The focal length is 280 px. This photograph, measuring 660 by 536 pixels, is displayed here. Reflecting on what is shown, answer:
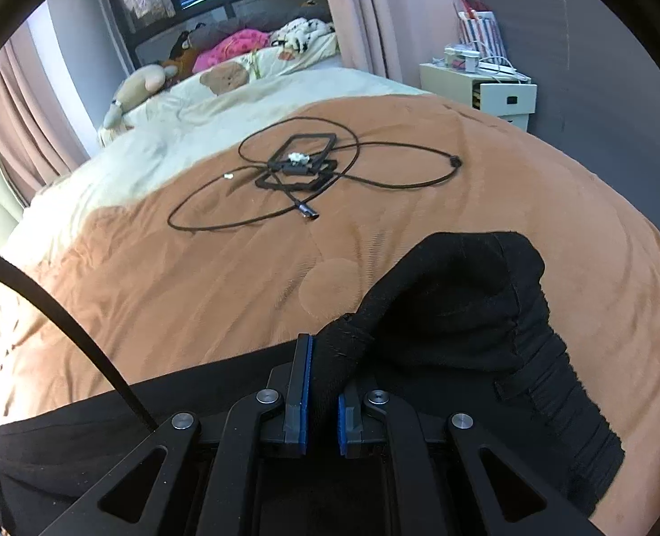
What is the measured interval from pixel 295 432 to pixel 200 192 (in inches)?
16.49

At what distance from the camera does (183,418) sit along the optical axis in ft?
0.204

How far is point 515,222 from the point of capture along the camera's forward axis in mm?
230

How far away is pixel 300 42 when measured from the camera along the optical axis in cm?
93.2

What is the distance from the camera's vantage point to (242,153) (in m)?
0.461

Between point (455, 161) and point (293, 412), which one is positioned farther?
point (455, 161)

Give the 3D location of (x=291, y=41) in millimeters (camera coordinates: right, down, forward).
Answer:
(-162, -1005, 928)

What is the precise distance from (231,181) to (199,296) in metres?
0.218

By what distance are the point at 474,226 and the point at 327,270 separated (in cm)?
14.6

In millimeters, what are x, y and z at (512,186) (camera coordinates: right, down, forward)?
(215, -95, 267)

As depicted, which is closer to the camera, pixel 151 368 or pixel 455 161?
pixel 151 368

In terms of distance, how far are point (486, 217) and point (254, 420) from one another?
26.4 cm

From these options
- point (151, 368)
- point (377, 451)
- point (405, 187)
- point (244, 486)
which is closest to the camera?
point (244, 486)

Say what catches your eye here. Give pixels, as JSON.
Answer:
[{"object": "ribbed waistband", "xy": [550, 387]}]

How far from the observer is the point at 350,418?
2.79 inches

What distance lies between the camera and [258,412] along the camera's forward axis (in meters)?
0.068

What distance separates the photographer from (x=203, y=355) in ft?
0.659

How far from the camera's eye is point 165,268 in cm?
28.8
